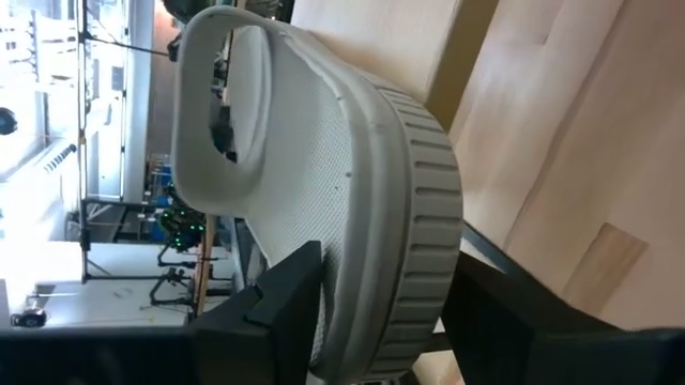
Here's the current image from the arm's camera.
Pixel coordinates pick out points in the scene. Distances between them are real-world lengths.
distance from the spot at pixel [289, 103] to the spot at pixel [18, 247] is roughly 5.35 metres
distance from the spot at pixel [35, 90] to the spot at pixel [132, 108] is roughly 0.95 metres
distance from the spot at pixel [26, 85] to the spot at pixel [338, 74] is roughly 5.19 metres
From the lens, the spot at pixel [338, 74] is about 0.10 metres away.
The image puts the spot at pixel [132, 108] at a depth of 4.23 metres.
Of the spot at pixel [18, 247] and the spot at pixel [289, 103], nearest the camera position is the spot at pixel [289, 103].
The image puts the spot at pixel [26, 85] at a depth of 3.75 metres.
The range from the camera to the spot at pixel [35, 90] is 3.88 metres.
